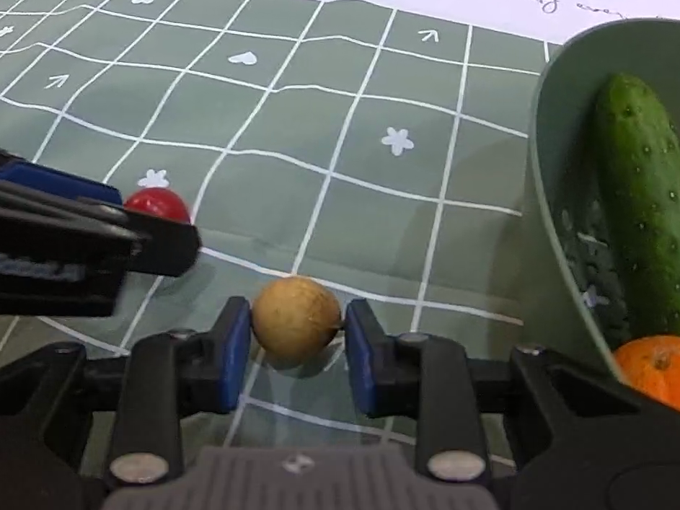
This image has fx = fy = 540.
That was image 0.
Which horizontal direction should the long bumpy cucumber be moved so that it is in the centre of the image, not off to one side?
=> left
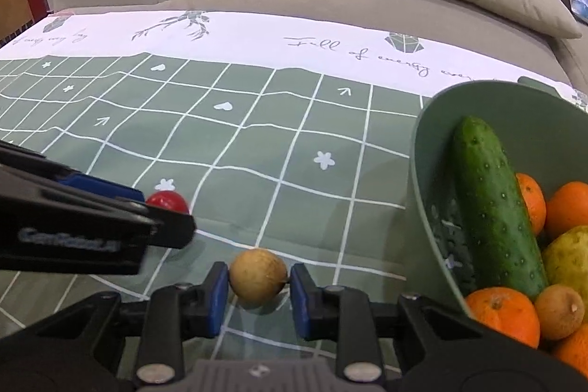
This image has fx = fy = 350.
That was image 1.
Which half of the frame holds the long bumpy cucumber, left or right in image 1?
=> right
